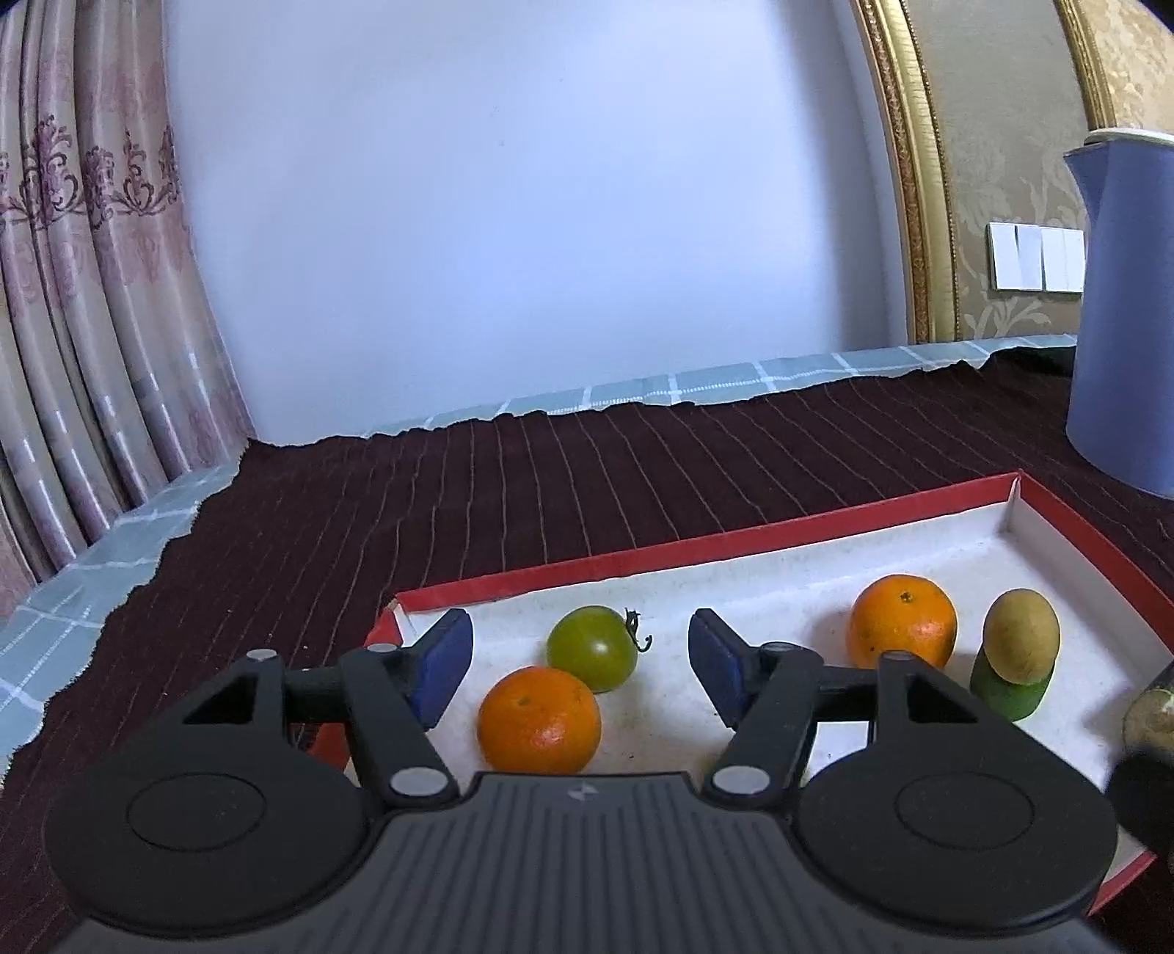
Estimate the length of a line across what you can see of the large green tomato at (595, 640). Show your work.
True span: about 3.4 cm
Edges: (561, 619), (635, 665)
Span in pixels = sqrt((635 - 561)^2 + (665 - 619)^2) = 87 px
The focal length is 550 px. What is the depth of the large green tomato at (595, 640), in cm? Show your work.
Distance = focal length * true span / span in pixels = 550 * 3.4 / 87 = 21.5 cm
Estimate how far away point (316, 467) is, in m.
0.527
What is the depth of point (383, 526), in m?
0.378
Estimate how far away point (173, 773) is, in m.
0.050
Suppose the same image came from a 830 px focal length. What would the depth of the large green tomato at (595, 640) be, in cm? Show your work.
Distance = focal length * true span / span in pixels = 830 * 3.4 / 87 = 32.4 cm
